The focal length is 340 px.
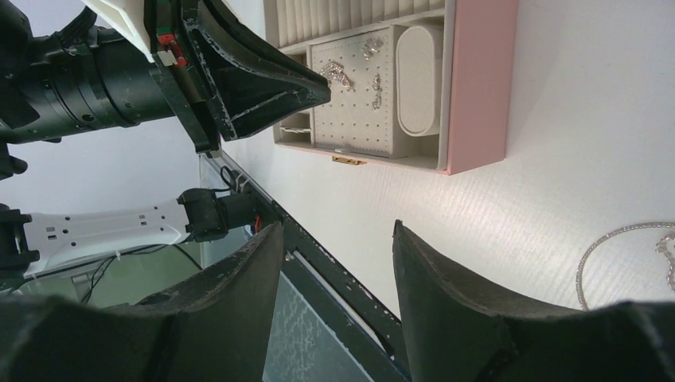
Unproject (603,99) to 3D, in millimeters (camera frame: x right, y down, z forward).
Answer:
(169, -59, 218)

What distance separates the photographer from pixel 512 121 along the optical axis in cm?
26.5

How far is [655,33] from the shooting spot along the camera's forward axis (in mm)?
195

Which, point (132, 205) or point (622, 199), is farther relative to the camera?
point (132, 205)

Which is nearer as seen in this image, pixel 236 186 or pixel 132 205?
pixel 236 186

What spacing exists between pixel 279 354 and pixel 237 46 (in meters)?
0.67

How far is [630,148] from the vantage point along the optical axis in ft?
0.70

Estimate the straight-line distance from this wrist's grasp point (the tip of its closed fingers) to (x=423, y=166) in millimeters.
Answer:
114

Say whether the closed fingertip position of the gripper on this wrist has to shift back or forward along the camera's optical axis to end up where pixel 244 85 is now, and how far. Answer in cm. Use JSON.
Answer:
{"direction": "forward", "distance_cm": 7.6}

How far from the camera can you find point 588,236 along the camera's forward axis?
0.24 m

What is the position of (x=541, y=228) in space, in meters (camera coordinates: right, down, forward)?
(0.156, 0.028, 0.264)

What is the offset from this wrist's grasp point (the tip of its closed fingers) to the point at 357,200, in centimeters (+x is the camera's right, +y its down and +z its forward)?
(2.2, -0.5, 28.0)

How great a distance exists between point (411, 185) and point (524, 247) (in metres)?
0.12

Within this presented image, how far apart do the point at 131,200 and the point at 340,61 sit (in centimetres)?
73.6

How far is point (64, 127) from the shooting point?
0.20 m

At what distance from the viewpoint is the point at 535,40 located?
242 millimetres

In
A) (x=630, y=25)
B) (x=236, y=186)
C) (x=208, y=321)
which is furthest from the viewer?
(x=236, y=186)

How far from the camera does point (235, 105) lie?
0.23 m

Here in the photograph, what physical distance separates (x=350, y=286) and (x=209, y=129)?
1.036 ft

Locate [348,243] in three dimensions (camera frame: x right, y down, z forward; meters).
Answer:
(0.010, 0.071, 0.461)

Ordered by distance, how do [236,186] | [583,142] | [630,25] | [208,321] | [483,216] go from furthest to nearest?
1. [236,186]
2. [483,216]
3. [583,142]
4. [630,25]
5. [208,321]

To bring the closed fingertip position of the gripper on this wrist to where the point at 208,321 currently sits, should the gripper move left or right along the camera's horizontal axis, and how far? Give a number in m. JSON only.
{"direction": "left", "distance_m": 0.024}

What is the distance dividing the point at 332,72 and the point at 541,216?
210mm

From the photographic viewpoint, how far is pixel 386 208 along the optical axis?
1.284 ft

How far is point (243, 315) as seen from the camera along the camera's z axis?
8.9cm

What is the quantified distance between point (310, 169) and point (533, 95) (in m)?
0.31

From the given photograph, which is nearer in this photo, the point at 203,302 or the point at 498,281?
the point at 203,302
